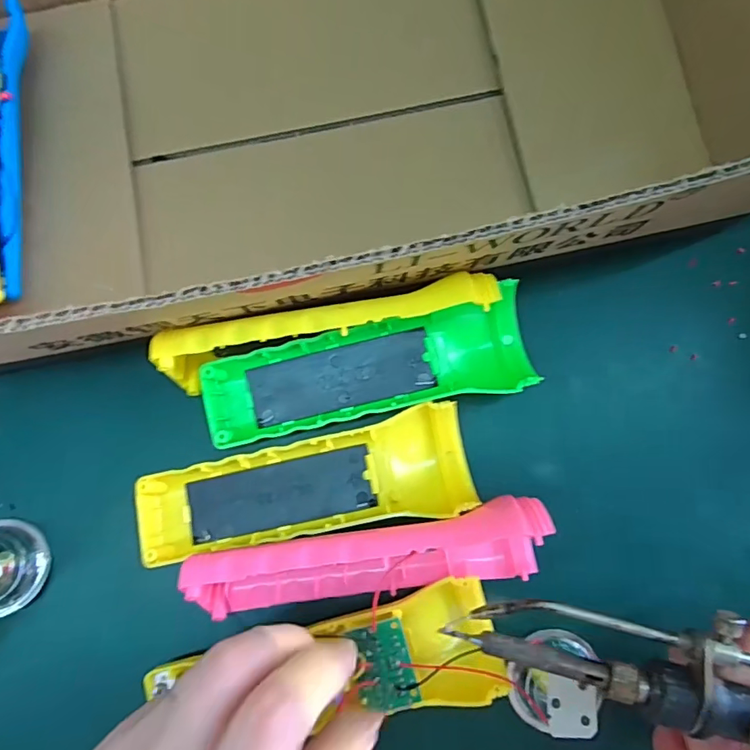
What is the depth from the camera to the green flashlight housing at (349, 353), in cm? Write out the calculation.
Edges: (203, 411), (522, 333)
Actual size parallel to the image plane ≈ 15.7 cm
Size in the image = √((522 - 203)² + (411 - 333)²) = 328 px
Focal length ≈ 500 px
Distance = focal length · actual size / size in the image = 500 · 15.7 / 328 = 23.9 cm
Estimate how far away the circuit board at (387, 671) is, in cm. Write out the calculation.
Edges: (369, 624), (392, 713)
Actual size parallel to the image plane ≈ 3.9 cm
Size in the image = √((392 - 369)² + (713 - 624)²) = 92 px
Distance = focal length · actual size / size in the image = 500 · 3.9 / 92 = 21.2 cm
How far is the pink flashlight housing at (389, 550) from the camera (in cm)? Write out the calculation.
Edges: (177, 581), (555, 531)
Actual size parallel to the image plane ≈ 16.8 cm
Size in the image = √((555 - 177)² + (581 - 531)²) = 381 px
Distance = focal length · actual size / size in the image = 500 · 16.8 / 381 = 22.0 cm
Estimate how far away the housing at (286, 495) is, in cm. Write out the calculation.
Edges: (137, 532), (465, 451)
Actual size parallel to the image plane ≈ 15.8 cm
Size in the image = √((465 - 137)² + (532 - 451)²) = 338 px
Distance = focal length · actual size / size in the image = 500 · 15.8 / 338 = 23.4 cm
